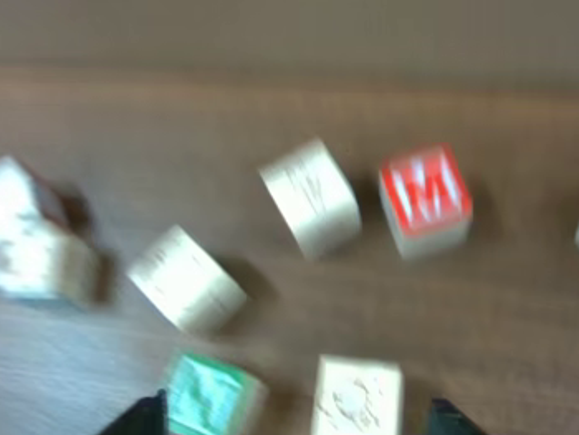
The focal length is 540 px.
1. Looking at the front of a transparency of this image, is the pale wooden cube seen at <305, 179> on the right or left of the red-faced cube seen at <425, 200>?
left
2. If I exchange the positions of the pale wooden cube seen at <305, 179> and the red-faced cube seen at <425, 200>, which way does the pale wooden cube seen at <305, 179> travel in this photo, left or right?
right
